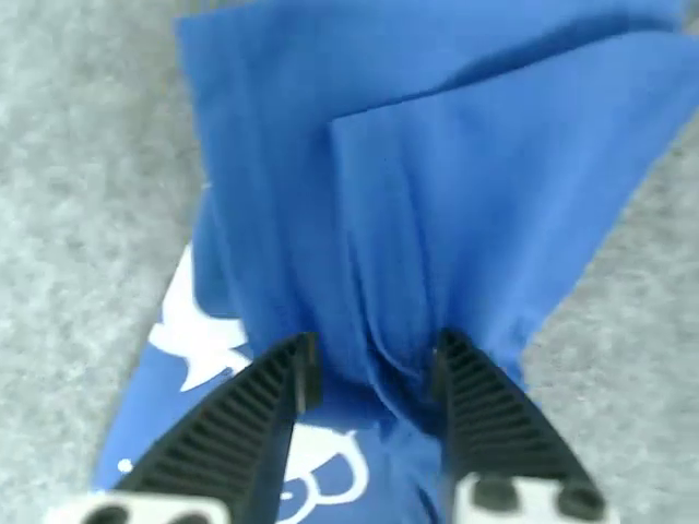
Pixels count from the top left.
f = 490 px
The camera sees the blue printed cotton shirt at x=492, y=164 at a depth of 11.5 centimeters.
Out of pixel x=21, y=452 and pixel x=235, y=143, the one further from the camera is pixel x=21, y=452.
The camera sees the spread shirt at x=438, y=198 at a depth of 11.9 centimeters.
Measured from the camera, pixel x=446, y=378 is 10.6 centimeters away.
